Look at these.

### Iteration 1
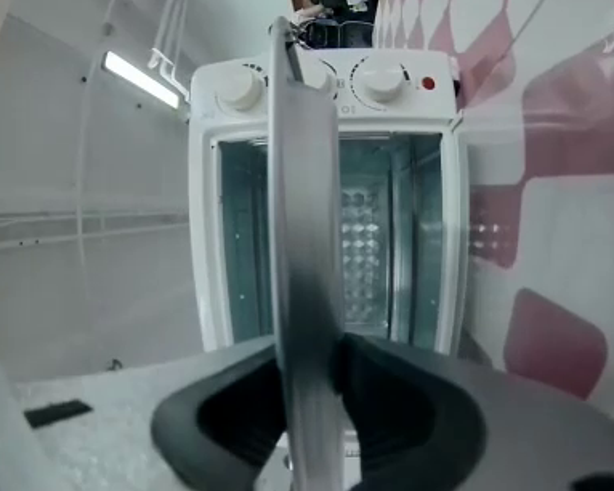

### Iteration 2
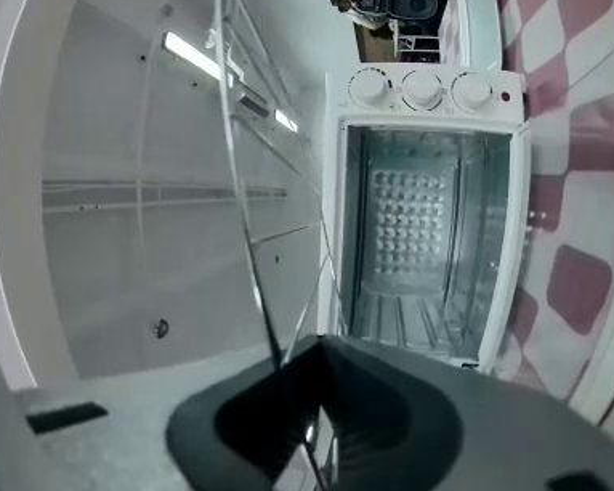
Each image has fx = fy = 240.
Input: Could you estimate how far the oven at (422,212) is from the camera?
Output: 1.6 feet
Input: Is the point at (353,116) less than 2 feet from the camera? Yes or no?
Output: Yes
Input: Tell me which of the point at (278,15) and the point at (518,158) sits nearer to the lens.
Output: The point at (518,158)
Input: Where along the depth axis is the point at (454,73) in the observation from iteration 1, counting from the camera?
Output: 0.6 feet
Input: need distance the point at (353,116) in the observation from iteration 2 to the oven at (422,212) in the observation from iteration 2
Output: 1.0 feet
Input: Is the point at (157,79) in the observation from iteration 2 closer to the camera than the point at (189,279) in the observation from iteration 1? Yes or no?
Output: Yes
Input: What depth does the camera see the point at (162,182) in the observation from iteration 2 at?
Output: 8.9 feet
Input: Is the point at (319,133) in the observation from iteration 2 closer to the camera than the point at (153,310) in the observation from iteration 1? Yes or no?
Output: No
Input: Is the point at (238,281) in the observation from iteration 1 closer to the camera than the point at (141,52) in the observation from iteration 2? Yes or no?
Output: Yes
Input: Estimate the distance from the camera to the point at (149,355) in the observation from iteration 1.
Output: 10.2 feet
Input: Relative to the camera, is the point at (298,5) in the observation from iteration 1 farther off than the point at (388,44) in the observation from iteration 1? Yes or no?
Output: Yes
